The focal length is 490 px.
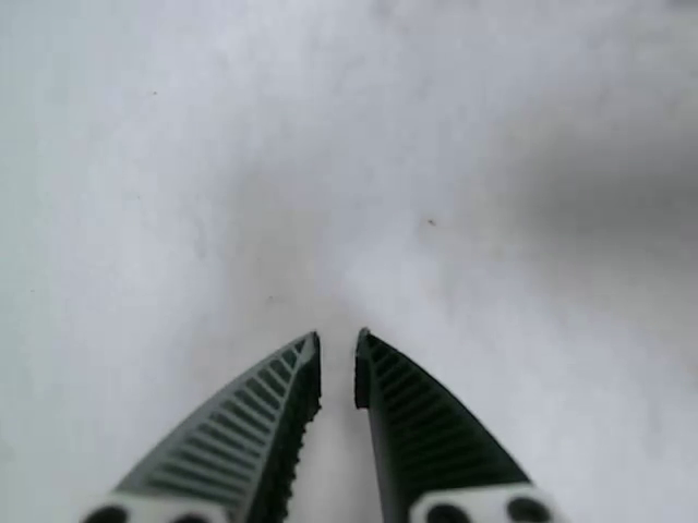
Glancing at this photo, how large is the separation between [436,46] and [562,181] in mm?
52

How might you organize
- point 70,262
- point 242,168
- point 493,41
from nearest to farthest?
point 493,41
point 242,168
point 70,262

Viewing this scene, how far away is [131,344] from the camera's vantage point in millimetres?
182

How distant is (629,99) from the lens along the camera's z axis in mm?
115

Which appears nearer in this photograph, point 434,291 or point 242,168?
point 434,291

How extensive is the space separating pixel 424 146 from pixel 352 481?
0.096 meters

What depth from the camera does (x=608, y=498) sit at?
111mm

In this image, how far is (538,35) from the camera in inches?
4.93

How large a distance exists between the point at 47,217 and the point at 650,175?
21.9 cm

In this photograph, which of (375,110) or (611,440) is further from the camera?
(375,110)

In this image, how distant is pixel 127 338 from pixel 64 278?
0.144 ft

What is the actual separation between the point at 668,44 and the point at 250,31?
0.403 ft

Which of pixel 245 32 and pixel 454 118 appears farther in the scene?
pixel 245 32

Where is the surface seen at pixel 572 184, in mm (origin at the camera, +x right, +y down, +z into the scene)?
(54, -19, 119)

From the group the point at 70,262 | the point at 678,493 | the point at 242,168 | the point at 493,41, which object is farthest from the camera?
the point at 70,262

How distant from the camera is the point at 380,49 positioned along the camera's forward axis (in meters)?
0.145

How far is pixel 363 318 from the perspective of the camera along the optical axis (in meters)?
0.141

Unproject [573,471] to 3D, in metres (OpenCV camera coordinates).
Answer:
(0.052, 0.048, 0.115)

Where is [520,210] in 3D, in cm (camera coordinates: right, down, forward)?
(4.3, -1.3, 12.4)

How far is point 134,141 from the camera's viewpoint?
0.189 meters

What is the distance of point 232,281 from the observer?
163mm

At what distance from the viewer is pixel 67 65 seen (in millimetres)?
210

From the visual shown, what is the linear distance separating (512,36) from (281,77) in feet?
0.234
